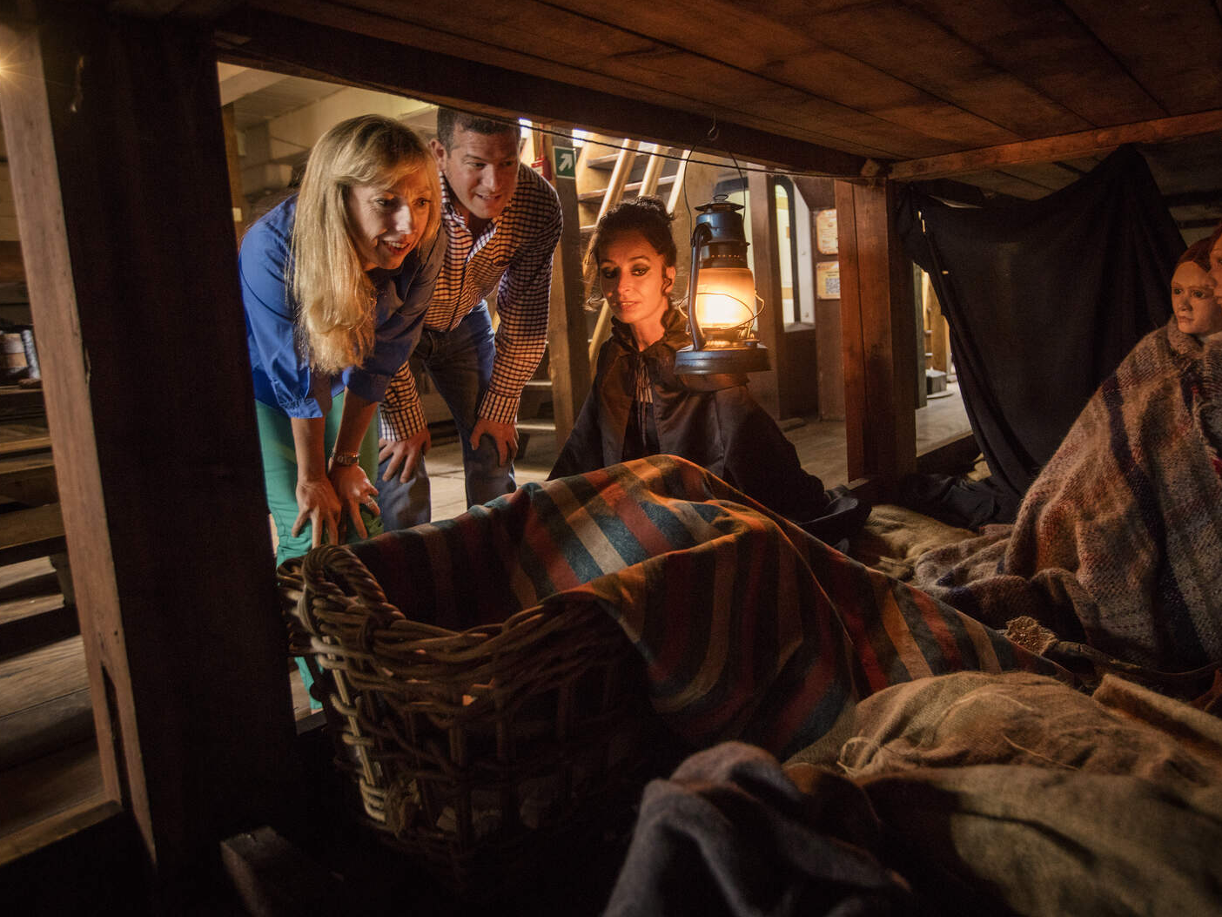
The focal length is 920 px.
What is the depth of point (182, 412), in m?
1.072
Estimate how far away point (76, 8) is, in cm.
99.9
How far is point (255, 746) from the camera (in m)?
1.119
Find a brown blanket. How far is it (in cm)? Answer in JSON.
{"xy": [1152, 522], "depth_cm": 171.7}
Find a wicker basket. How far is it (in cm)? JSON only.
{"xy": [475, 723], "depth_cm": 98.9}
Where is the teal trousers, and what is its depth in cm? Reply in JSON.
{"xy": [289, 474], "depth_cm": 179.2}
